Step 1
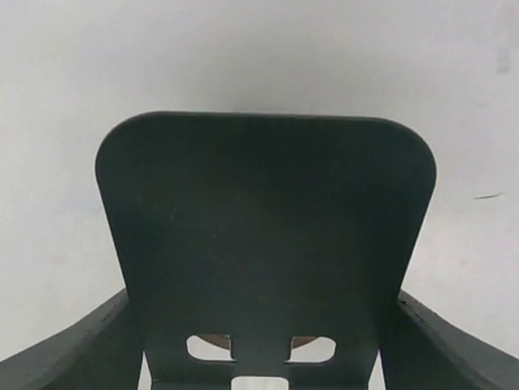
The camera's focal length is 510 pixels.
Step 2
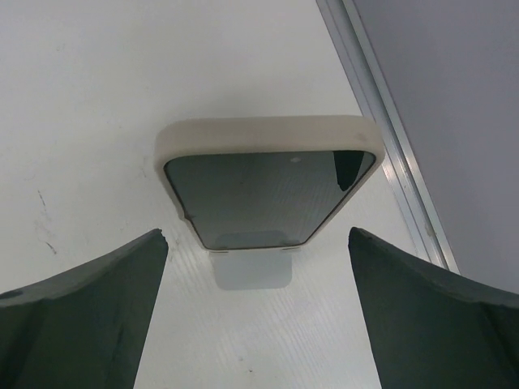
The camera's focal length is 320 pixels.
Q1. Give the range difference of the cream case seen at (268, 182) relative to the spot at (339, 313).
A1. -6.6 inches

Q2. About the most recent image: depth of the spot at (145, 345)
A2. 10.7 inches

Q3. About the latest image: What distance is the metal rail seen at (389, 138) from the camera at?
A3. 11.7 inches

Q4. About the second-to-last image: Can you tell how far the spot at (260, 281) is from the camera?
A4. 4.6 inches

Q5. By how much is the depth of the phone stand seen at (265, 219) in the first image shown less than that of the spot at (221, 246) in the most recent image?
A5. 4.1 inches

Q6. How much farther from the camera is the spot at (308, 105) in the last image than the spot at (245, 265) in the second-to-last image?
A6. 6.3 inches

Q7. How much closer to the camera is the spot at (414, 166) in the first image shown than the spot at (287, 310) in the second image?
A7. 7.1 inches

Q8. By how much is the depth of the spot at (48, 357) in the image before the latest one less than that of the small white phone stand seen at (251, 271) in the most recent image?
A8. 7.1 inches

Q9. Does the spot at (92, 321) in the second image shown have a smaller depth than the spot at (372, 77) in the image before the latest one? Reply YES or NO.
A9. YES

